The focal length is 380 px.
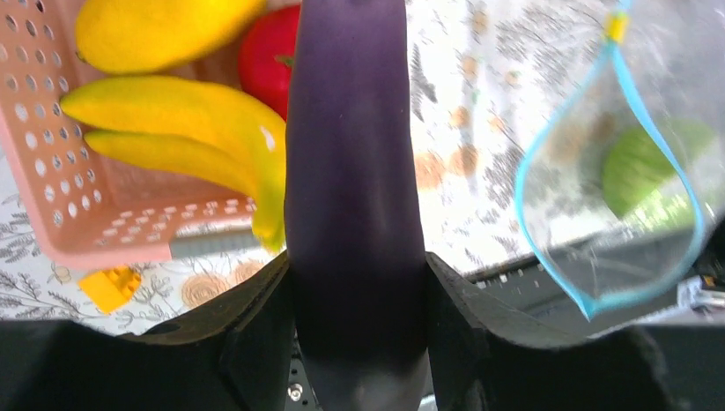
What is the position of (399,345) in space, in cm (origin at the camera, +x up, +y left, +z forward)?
(-4.4, -1.2, 11.8)

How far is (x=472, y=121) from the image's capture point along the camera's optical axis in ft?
1.09

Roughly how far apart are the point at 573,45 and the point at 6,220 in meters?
0.48

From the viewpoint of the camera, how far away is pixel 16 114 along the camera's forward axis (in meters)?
0.20

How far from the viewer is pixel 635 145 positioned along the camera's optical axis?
12.99 inches

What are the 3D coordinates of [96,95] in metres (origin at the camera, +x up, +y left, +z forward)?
(0.066, 0.159, 0.227)

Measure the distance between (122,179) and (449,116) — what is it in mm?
265

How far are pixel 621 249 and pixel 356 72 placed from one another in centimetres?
42.8

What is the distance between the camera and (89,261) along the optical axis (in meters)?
0.22

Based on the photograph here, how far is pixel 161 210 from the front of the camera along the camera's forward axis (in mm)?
277

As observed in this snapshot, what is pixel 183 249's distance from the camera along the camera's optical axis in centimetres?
22.5

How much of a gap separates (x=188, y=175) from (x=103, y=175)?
0.06 metres

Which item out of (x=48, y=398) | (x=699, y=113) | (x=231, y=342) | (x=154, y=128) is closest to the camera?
(x=48, y=398)

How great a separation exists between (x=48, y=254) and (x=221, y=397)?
0.21m

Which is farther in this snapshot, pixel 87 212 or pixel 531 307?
pixel 531 307

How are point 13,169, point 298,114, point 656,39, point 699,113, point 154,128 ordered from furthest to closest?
point 699,113, point 656,39, point 154,128, point 13,169, point 298,114

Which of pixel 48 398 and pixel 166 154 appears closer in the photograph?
pixel 48 398

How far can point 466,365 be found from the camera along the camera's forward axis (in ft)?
0.25

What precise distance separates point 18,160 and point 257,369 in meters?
0.20

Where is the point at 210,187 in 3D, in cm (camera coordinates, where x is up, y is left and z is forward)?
(1.4, 11.9, 29.6)

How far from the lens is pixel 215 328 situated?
0.237 ft

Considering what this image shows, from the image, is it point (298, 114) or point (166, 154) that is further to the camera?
point (166, 154)

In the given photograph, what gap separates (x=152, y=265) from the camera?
0.31m
